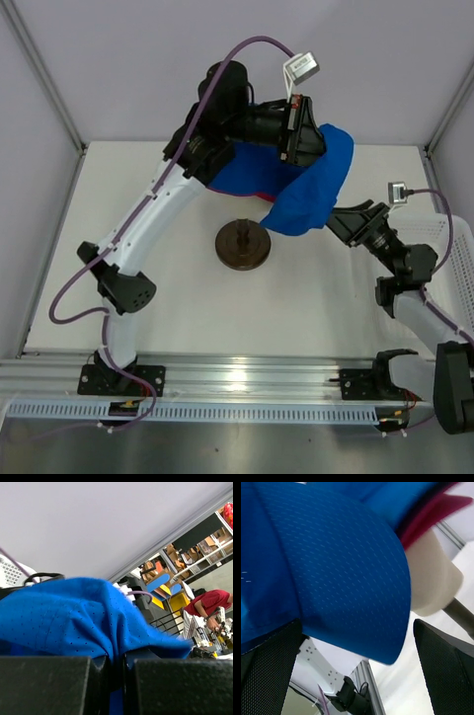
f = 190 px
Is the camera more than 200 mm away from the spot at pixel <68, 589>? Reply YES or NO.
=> NO.
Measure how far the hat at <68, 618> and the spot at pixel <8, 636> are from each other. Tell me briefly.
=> The distance is about 33 mm.
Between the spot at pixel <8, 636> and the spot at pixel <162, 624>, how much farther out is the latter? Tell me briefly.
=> by 3213 mm
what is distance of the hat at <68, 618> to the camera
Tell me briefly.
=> Close to 88 mm.
